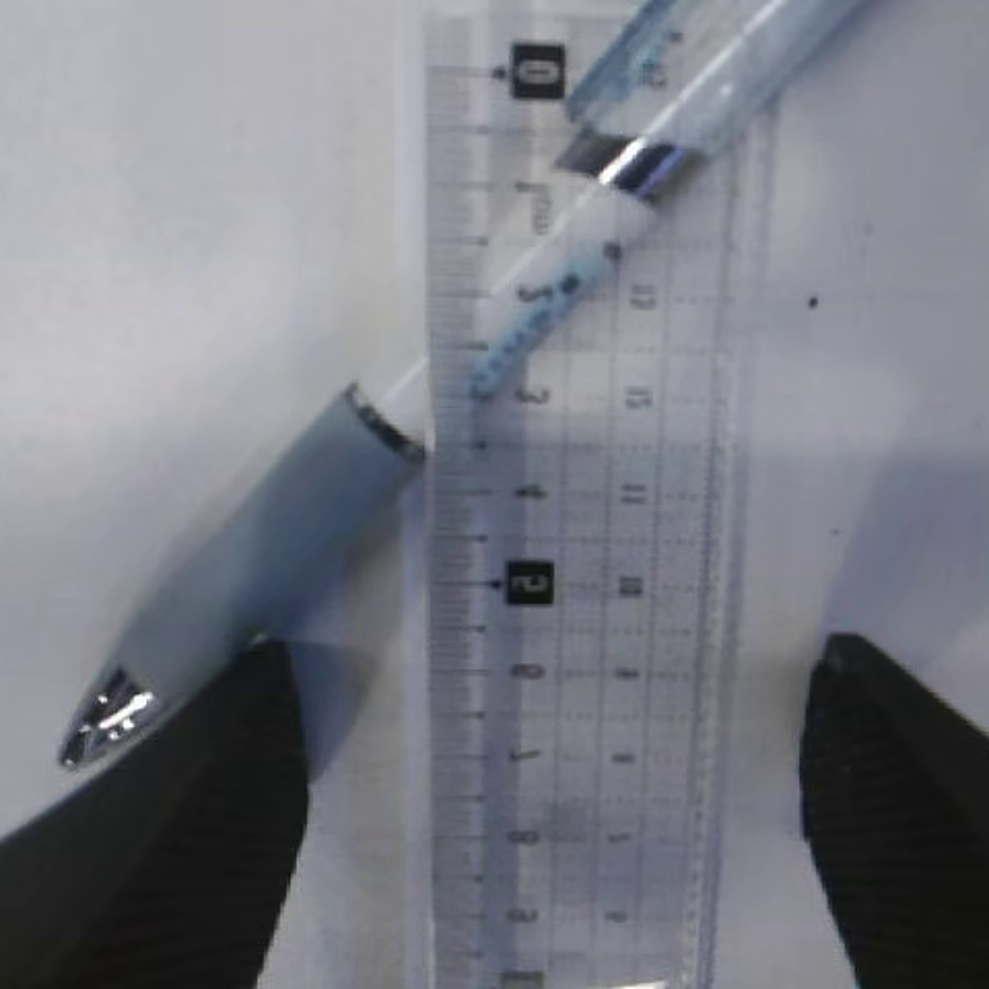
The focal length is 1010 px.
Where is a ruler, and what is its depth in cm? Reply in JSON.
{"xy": [584, 489], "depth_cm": 10.8}
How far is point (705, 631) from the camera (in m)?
0.119
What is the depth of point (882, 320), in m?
0.113
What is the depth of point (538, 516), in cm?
10.7
